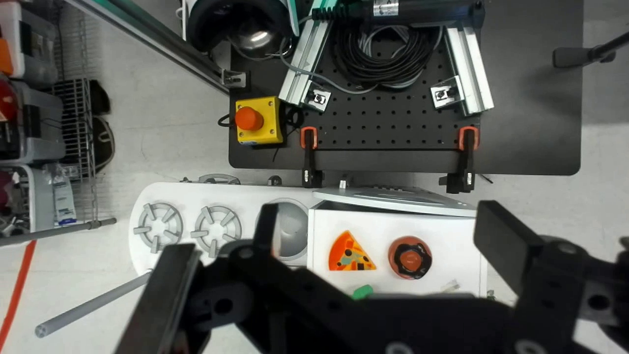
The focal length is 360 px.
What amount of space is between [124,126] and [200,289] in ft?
5.463

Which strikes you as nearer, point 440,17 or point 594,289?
point 594,289

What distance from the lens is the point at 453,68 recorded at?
23.18 inches

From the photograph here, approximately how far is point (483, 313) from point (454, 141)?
0.565 m

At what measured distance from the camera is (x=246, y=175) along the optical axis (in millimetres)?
1452

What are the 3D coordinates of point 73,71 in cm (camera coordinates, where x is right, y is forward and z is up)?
(-101.0, 152.0, 44.6)

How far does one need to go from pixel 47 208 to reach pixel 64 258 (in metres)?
0.343

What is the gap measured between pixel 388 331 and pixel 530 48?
2.207 ft

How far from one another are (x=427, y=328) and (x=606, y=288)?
6.8 centimetres

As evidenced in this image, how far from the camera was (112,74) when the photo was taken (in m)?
1.554

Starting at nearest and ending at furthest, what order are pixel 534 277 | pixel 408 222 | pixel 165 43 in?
pixel 534 277 < pixel 165 43 < pixel 408 222

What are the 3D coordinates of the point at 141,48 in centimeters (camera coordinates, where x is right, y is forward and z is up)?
(-72.8, 152.9, 54.3)

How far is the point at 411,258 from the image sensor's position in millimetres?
501

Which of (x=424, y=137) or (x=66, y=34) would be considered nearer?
(x=424, y=137)

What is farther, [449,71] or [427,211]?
[449,71]

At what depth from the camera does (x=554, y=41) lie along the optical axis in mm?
592

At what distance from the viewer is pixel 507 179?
4.267 ft

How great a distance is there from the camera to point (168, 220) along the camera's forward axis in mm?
1005

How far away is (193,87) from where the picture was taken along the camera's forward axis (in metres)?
1.493

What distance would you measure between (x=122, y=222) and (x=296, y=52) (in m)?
1.298

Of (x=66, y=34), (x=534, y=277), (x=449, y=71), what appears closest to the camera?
(x=534, y=277)

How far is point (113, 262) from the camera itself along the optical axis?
1.569 meters

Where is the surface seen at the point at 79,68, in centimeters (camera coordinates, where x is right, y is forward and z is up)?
(-98.2, 151.6, 45.5)
